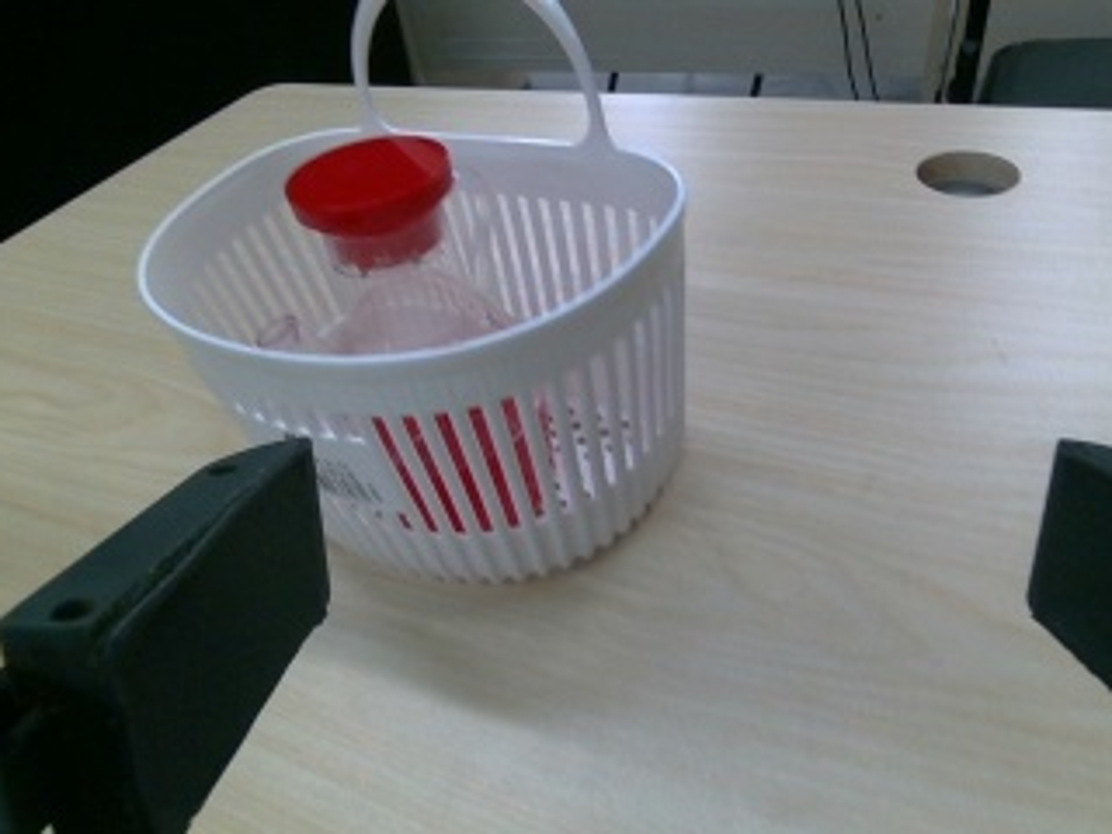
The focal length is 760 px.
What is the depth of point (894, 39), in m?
1.470
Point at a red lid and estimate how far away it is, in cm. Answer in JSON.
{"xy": [370, 185], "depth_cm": 18.5}
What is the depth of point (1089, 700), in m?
0.193
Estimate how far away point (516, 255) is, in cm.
26.9
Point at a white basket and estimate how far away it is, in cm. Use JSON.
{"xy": [456, 505], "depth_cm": 20.5}
